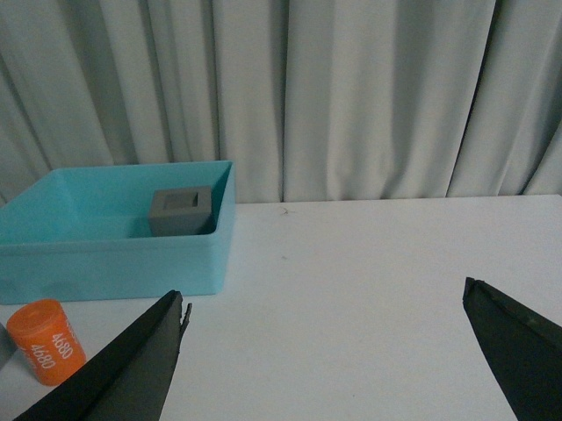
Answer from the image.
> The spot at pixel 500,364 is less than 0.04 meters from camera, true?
no
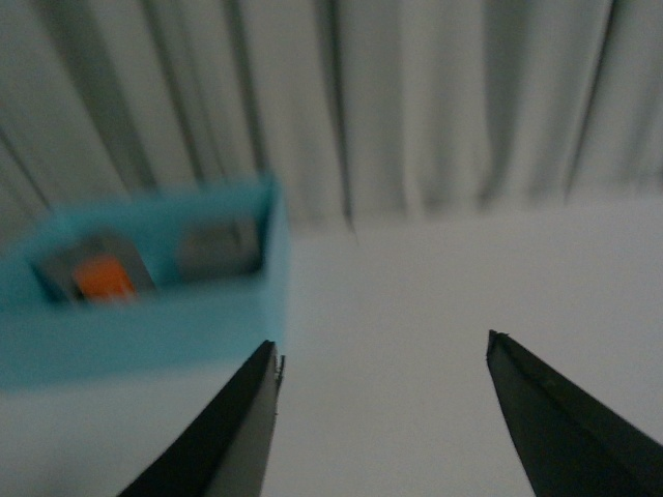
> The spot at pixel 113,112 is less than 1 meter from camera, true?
yes
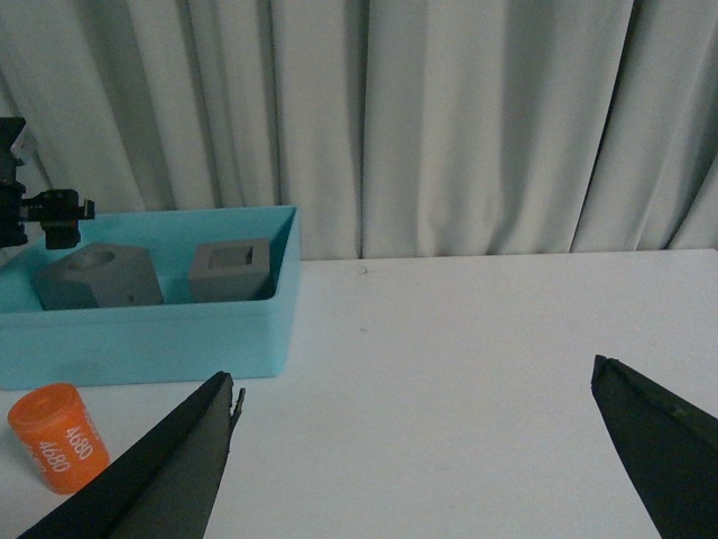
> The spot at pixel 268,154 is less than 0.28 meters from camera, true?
no
